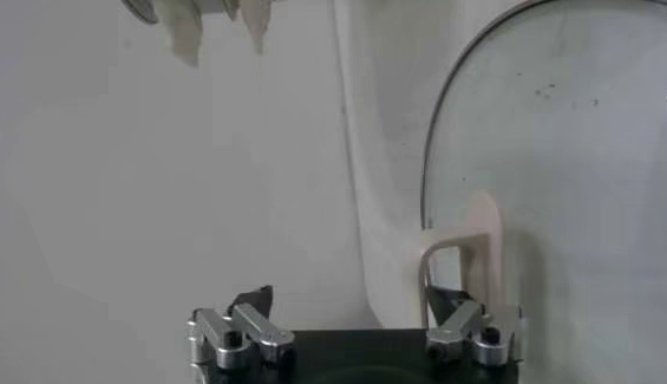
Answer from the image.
What's the camera's distance to point x=507, y=95? Round it.
0.22 m.
Could you tell me how far apart point x=270, y=227 and point x=165, y=110 really are? Round it.
0.24 m.
Estimate the distance between the camera and point x=229, y=53. Round it.
0.60 m.
I'd like the distance from the camera to point x=270, y=227. Round it.
0.63 m.
Quick one: depth of point x=158, y=271? Round it.
0.61 m.
Are the camera and point x=165, y=110 less than 0.25 m apart? Write 1 for yes and 0 for no.
0
